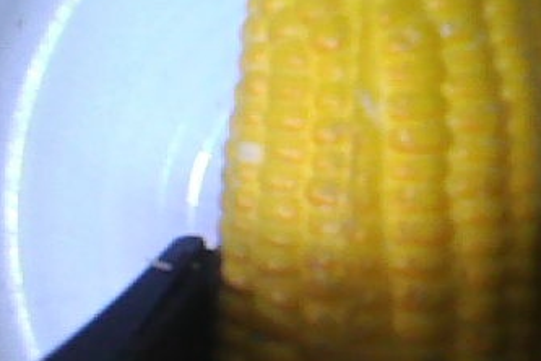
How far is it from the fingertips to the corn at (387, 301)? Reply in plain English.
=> About 21 mm straight-line.
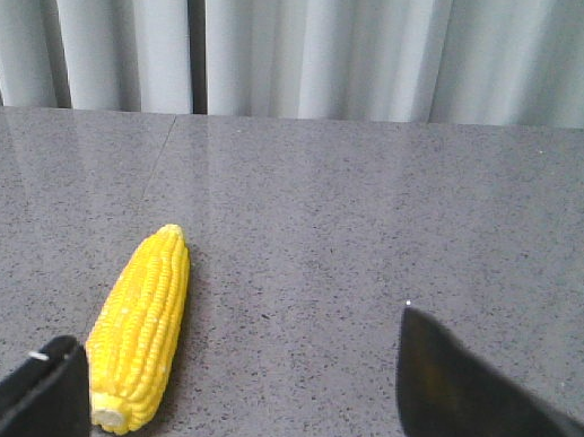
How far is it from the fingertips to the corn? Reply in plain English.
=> About 211 mm straight-line.
